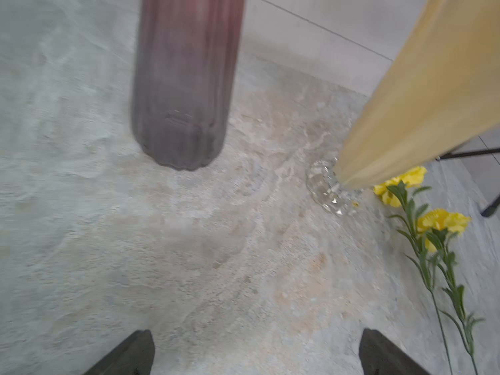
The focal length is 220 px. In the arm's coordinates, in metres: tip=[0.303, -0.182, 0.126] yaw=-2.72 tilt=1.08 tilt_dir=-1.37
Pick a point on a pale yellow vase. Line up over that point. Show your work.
Pale yellow vase: pixel (488, 63)
Going straight down, the gripper lands at: (205, 347)
Error right in the picture ≈ 0.125 m
Error up in the picture ≈ 0.142 m
Picture right, in the arm's axes = (cos(yaw), sin(yaw)) = (cos(-2.72), sin(-2.72)) = (-0.912, -0.409)
Picture up, in the arm's axes = (-sin(yaw), cos(yaw)) = (0.409, -0.912)
Move = error right × picture right + error up × picture up = 0.125 × (-0.912, -0.409) + 0.142 × (0.409, -0.912) = (-0.056, -0.181) m
Goal = tip + move = (0.303, -0.182) + (-0.056, -0.181) = (0.247, -0.363) m
Distance to move = √((-0.056)² + (-0.181)²) = 0.189 m
Already lined up (within 0.02 m)? 0.189 ≥ 0.02, so no
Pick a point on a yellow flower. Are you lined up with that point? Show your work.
Yellow flower: pixel (439, 219)
Going straight down, the gripper lands at: (205, 347)
Error right in the picture ≈ 0.316 m
Error up in the picture ≈ 0.155 m
Picture right, in the arm's axes = (cos(yaw), sin(yaw)) = (cos(-2.72), sin(-2.72)) = (-0.912, -0.409)
Picture up, in the arm's axes = (-sin(yaw), cos(yaw)) = (0.409, -0.912)
Move = error right × picture right + error up × picture up = 0.316 × (-0.912, -0.409) + 0.155 × (0.409, -0.912) = (-0.225, -0.271) m
Goal = tip + move = (0.303, -0.182) + (-0.225, -0.271) = (0.078, -0.453) m
Distance to move = √((-0.225)² + (-0.271)²) = 0.352 m
Lined up (within 0.02 m)? 0.352 ≥ 0.02, so no
